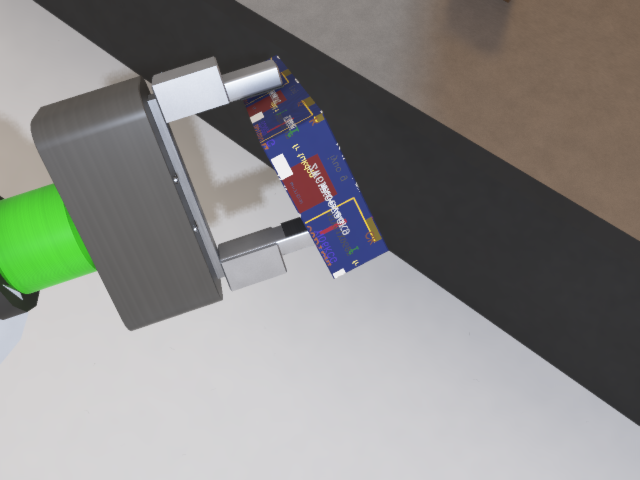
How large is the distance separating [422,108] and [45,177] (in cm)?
122.1

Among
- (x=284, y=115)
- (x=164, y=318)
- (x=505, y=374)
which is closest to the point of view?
(x=284, y=115)

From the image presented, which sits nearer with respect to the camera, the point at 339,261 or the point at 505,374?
the point at 339,261

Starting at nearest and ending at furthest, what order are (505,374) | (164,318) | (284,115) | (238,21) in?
(284,115) → (164,318) → (238,21) → (505,374)

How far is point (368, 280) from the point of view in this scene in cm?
71.8

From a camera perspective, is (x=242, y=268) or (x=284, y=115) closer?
(x=284, y=115)

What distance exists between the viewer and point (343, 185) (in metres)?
0.349

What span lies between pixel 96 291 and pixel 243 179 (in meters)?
0.212

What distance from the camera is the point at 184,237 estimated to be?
401mm

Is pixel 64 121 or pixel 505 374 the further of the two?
pixel 505 374

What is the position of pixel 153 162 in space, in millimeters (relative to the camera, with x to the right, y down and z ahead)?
(-95, -44, 378)

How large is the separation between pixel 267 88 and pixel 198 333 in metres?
0.368

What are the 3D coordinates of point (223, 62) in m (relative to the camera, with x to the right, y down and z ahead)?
(-0.101, -0.187, 0.695)

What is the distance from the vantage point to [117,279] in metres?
0.404

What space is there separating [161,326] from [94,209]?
33.6cm

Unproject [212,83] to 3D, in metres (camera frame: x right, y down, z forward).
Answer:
(-0.062, -0.090, 0.380)

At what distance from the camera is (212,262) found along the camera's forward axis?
43.6 centimetres

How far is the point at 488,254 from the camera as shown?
60.1 centimetres

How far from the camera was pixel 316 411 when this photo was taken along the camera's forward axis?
64.7 centimetres

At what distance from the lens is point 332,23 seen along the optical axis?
200.0 centimetres

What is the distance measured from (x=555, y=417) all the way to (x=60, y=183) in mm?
500

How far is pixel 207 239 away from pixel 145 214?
5.1 centimetres

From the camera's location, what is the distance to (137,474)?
62.2cm
